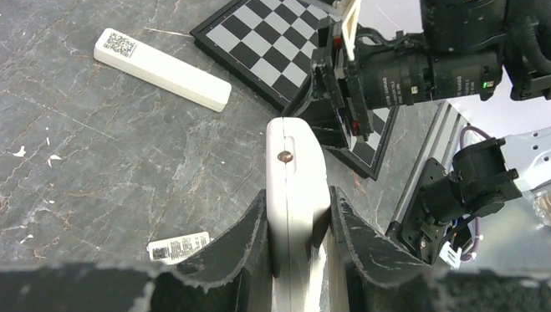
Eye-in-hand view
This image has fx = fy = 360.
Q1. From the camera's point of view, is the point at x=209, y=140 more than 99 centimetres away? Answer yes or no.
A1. no

